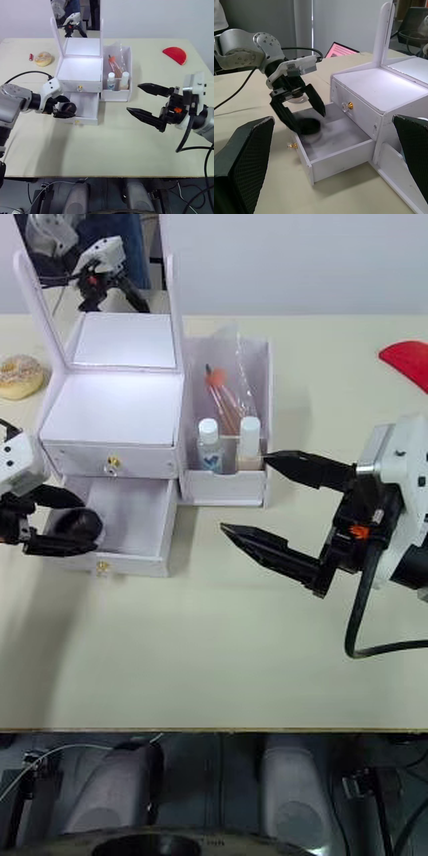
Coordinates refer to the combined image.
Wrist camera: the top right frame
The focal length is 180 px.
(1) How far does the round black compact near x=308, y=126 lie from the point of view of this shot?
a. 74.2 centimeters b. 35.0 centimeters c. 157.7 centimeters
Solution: b. 35.0 centimeters
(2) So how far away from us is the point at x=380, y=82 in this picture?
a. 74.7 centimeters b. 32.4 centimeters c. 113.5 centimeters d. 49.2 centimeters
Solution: b. 32.4 centimeters
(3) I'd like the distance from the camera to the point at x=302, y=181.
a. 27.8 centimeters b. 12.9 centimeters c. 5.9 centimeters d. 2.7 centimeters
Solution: a. 27.8 centimeters
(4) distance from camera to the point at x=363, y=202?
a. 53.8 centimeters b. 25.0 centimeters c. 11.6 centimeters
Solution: b. 25.0 centimeters
